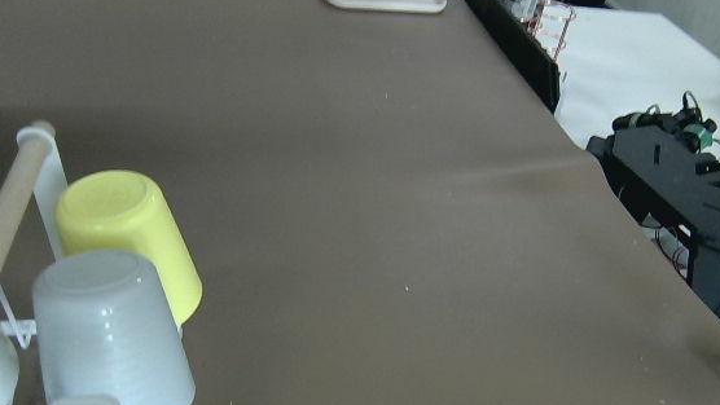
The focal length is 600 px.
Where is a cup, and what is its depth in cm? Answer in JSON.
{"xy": [110, 208], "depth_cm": 32.8}
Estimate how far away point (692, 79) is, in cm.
128.8
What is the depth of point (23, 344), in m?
0.44
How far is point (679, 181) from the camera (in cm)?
73.0
